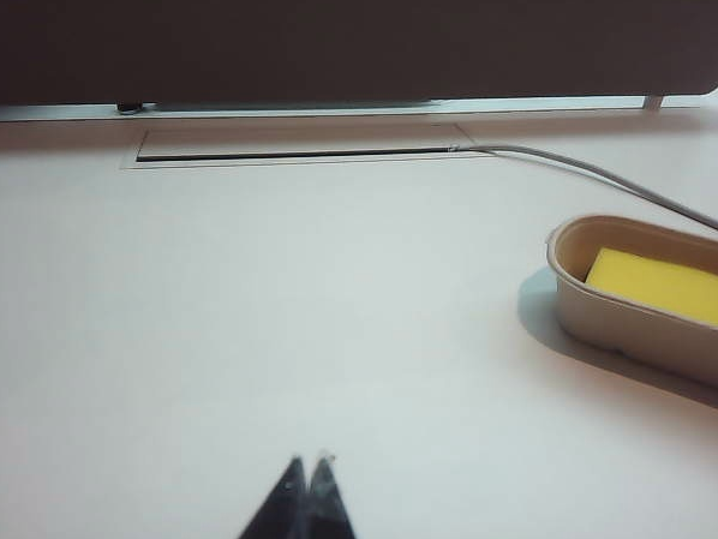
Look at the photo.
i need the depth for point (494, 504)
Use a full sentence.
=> The camera sees point (494, 504) at a depth of 9.7 inches.
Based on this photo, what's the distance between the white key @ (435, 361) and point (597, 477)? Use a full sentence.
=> I can't see the white key here.
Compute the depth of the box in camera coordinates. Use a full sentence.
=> The picture puts the box at a depth of 11.7 inches.
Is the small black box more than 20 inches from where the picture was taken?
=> I can't spot any small black box.
